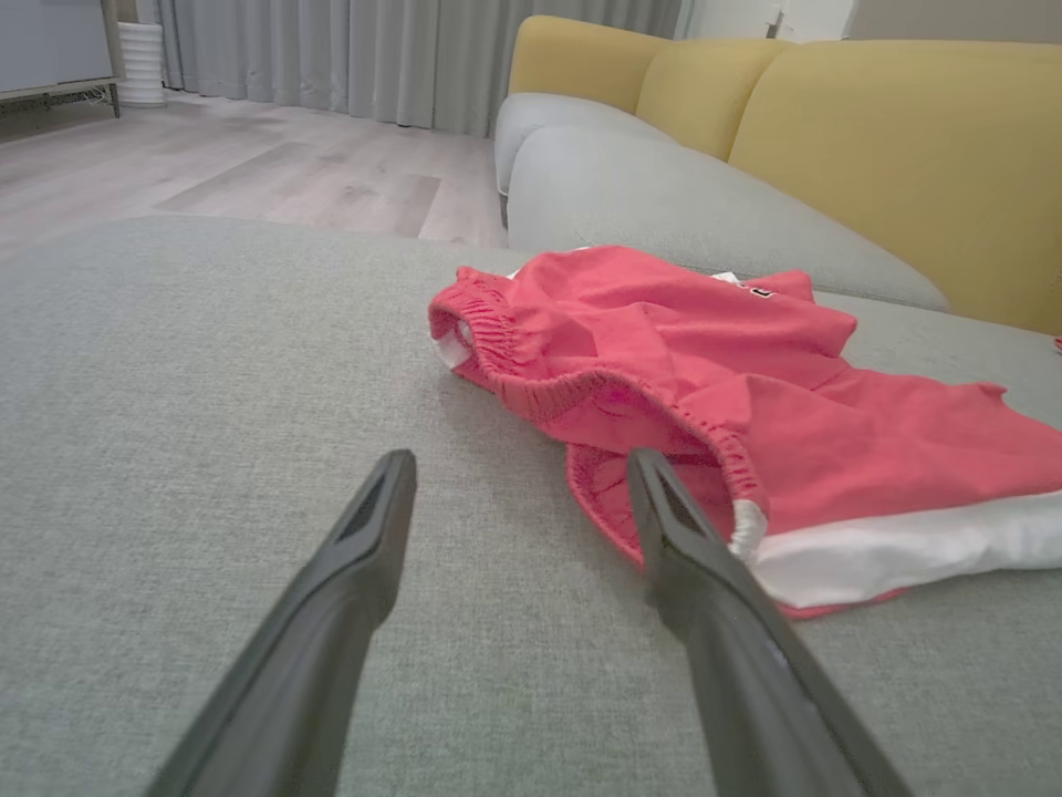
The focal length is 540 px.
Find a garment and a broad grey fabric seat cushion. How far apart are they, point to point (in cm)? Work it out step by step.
Garment: pixel (878, 485), depth ≈ 20.3 cm
Broad grey fabric seat cushion: pixel (102, 430), depth ≈ 20.2 cm
Difference in the image plane ≈ 29.7 cm
Depth difference = 20.3 - 20.2 = 0.1 cm
Straight-line distance = sqrt(difference in the image plane^2 + depth difference^2) = sqrt(29.7^2 + 0.1^2) = 29.7 cm
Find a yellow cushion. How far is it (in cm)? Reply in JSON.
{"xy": [701, 75], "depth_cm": 186.6}
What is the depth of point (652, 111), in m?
2.35
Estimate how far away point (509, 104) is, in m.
2.30
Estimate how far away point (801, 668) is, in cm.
6.3
